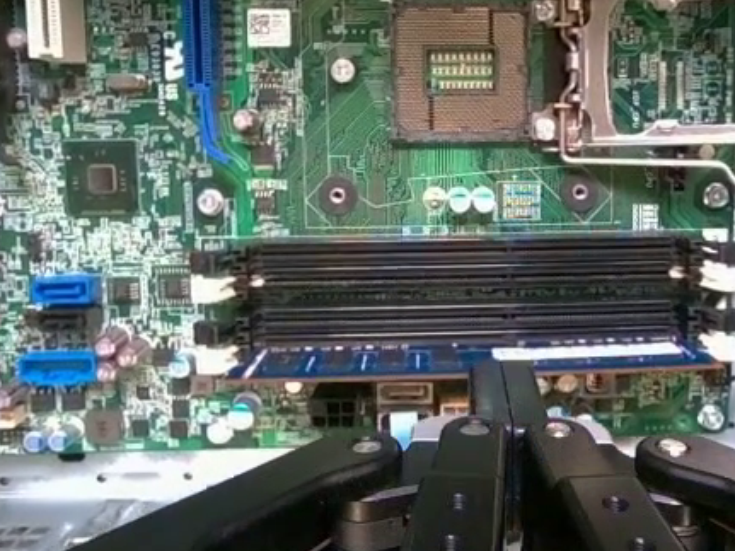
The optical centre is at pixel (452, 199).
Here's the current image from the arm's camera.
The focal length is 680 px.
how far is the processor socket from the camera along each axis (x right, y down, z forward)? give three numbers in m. (0.003, -0.038, 0.205)
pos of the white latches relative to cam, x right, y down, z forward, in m (0.079, 0.043, 0.196)
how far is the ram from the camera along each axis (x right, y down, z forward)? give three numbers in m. (-0.030, 0.048, 0.195)
